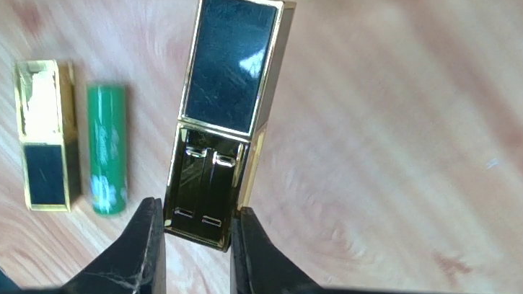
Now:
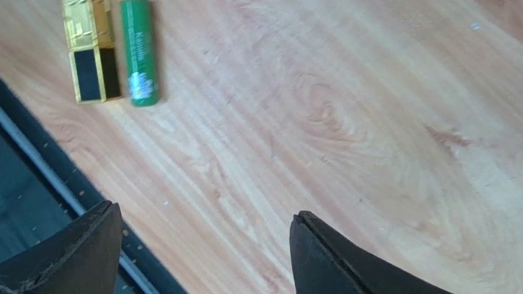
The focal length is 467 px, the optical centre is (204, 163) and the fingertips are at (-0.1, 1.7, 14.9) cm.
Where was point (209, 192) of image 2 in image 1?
out of view
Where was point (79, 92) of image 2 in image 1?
[29, 194]
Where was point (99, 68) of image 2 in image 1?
[64, 170]
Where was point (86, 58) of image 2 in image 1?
[45, 152]
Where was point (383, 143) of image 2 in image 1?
[391, 266]
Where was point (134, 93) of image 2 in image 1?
[99, 199]
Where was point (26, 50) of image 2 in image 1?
out of view
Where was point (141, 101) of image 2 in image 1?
[106, 209]
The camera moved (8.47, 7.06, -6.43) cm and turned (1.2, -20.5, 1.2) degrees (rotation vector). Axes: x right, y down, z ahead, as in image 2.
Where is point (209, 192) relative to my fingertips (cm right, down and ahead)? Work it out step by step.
In image 1: out of view, so can't triangulate
Depth ≈ 32.0 cm
Right of the camera = (x - centre x) * depth / focal length = (209 - 204) * 32.0 / 467 = 0.3 cm
Down from the camera = (y - centre y) * depth / focal length = (192 - 163) * 32.0 / 467 = 2.0 cm
From the fingertips = (right, down, depth) - fingertips = (0.3, 2.0, 32.0) - (-0.1, 1.7, 14.9) = (0.4, 0.3, 17.1) cm
Would closing now pinch that exact spot? no
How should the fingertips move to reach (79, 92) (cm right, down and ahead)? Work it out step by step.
In image 1: (29, 194)
Lens distortion: small
Without the rotation = (29, 194) rotated by (-1.2, 20.5, -1.2) degrees = (204, 203)
Disparity in x = 204 - 79 = 125 px
Pixels from centre = 204 - 204 = 0 px
Depth = (focal length * move right - pixels from centre * move ahead) / disparity = (467 * 8.47 - 0 * (-6.43)) / 125 = (3955.49 - 0) / 125 = 3955.49 / 125 = 31.6 cm
Right of the camera = (x - centre x) * depth / focal length = (79 - 204) * 31.6 / 467 = -8.5 cm
Down from the camera = (y - centre y) * depth / focal length = (92 - 163) * 31.6 / 467 = -4.8 cm
From the fingertips = (right, down, depth) - fingertips = (-8.5, -4.8, 31.6) - (-0.1, 1.7, 14.9) = (-8.4, -6.5, 16.7) cm
Would closing now pinch that exact spot? no
